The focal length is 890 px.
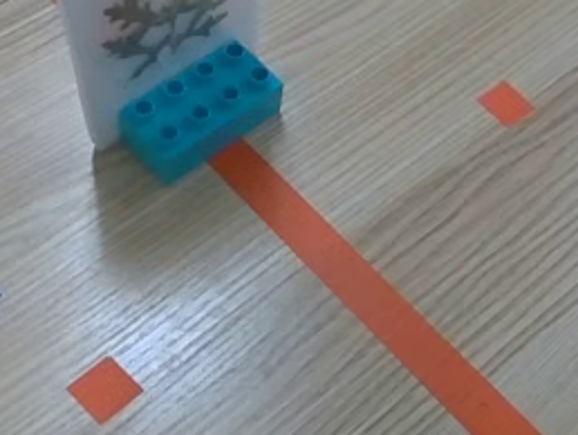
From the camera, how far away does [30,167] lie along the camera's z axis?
367 millimetres

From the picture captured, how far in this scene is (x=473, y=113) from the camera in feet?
1.301

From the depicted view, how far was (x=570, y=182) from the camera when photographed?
0.378 meters

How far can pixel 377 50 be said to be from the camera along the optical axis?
0.414 metres

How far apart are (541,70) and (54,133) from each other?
222mm

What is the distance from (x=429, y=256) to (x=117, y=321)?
0.411ft

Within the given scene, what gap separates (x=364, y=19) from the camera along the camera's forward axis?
42.4 cm

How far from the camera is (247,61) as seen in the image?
0.377 m

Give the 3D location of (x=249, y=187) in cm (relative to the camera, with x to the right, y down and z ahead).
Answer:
(-1.7, -1.2, 36.8)

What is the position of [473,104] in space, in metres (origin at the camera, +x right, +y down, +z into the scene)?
(0.082, -0.050, 0.399)

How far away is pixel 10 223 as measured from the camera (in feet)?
1.155

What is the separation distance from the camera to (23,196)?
0.359 meters

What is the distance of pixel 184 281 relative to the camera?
342 millimetres

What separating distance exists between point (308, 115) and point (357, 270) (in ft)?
0.262

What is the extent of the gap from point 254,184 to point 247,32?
68 mm

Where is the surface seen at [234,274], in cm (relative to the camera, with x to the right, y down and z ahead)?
(-2.2, 2.3, 34.5)

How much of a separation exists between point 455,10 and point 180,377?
0.748ft
